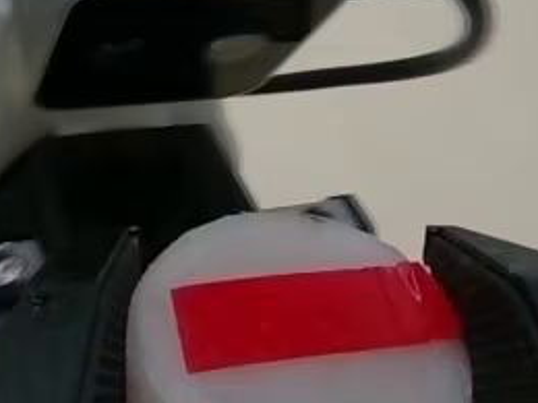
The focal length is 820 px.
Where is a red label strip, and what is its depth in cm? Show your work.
Location: (290, 317)
Edge pixels: (180, 330), (445, 297)
Apparent size = sqrt((445 - 180)^2 + (330 - 297)^2) = 267 px
Physical size: about 3.0 cm
Distance = focal length * physical size / apparent size = 820 * 3.0 / 267 = 9.2 cm
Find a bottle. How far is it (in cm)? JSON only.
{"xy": [301, 389], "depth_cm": 8.3}
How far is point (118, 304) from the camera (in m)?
0.087
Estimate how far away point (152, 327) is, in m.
0.088
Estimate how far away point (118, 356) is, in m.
0.085
